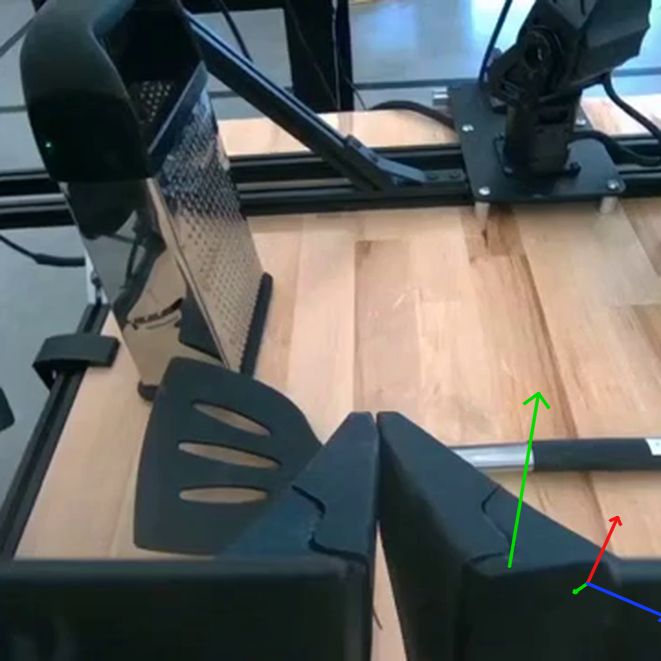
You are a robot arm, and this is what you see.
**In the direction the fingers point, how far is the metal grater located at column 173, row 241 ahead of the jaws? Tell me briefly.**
Around 21.7 cm to go.

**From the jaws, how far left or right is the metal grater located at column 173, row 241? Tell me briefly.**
9.1 cm to the left, approximately.

